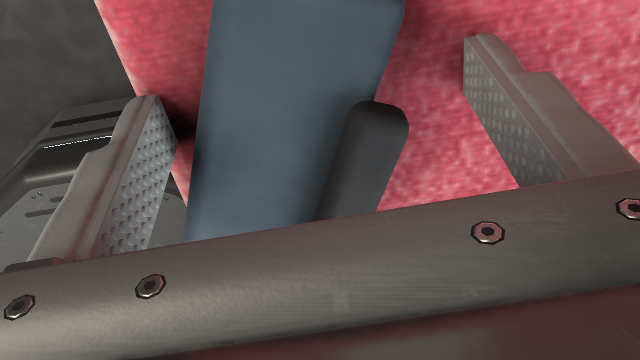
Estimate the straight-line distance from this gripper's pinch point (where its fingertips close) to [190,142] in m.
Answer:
0.046

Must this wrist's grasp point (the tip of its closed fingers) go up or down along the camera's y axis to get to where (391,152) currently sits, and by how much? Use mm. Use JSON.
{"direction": "down", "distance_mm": 21}

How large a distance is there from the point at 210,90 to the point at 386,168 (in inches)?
2.17

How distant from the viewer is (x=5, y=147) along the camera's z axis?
3.522 feet

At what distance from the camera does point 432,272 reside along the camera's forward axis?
0.067 metres

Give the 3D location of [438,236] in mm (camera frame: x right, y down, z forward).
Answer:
(17, 8, 72)

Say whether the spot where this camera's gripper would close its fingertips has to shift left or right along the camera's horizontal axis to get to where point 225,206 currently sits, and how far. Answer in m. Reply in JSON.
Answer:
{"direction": "left", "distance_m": 0.029}

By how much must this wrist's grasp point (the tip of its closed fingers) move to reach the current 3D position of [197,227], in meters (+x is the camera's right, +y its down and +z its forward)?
(-0.040, 0.045, 0.007)

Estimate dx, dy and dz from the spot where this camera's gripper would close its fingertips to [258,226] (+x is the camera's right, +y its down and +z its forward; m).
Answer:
(-0.019, 0.044, 0.008)

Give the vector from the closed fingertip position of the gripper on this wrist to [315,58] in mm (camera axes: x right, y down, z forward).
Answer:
(1, -4, -28)

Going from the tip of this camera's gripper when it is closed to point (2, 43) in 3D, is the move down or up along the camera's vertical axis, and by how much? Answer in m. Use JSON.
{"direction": "up", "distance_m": 0.229}

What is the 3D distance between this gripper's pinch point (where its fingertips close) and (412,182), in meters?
0.054

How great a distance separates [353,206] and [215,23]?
66 mm

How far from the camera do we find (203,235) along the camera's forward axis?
0.171 metres

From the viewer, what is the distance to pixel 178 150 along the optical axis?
173mm

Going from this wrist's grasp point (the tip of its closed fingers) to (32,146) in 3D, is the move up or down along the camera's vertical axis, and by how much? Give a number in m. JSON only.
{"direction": "up", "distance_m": 0.035}

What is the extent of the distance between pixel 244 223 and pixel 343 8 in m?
0.079

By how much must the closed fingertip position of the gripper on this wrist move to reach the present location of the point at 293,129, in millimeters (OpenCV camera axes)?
(-6, 13, -15)

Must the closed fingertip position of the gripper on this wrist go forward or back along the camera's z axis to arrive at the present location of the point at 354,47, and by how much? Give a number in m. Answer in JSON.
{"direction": "back", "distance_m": 0.030}

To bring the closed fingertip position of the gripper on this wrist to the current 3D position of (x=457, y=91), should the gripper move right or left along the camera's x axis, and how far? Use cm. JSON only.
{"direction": "right", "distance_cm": 4.8}
